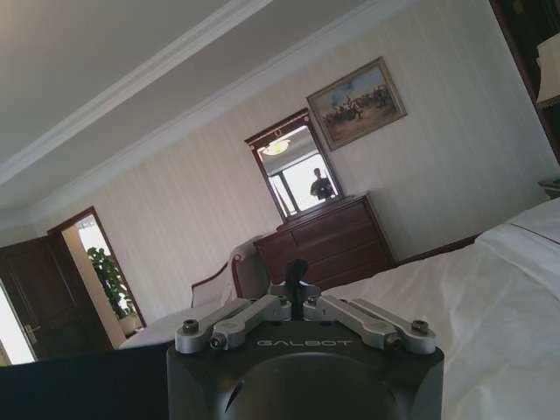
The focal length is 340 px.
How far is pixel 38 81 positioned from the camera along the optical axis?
2.50 m

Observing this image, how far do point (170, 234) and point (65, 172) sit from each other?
142.2 cm

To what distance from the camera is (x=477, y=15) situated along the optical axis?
2.97 m

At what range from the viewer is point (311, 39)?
3.37 meters

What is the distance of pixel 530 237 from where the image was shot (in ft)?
3.53

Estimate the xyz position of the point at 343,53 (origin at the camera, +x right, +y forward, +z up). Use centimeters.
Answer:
(65.6, 333.2, 155.9)

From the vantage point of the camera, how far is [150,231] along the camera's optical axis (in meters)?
4.28

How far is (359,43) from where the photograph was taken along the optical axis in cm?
327.5

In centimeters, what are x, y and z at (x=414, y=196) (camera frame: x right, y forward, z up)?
(134.7, 334.0, 16.4)

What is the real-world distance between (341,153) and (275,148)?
694 millimetres

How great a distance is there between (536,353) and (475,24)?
10.691 feet

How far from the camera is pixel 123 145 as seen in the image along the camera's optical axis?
3.99 metres

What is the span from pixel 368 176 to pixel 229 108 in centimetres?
166.1

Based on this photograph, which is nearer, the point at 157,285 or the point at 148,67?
the point at 148,67

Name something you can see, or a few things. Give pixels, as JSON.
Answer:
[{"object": "black shirt", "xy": [80, 385]}]

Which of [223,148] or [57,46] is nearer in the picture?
[57,46]

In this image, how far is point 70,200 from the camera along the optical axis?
15.010 ft

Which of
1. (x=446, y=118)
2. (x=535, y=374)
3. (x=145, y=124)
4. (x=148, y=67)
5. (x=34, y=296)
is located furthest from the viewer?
(x=34, y=296)
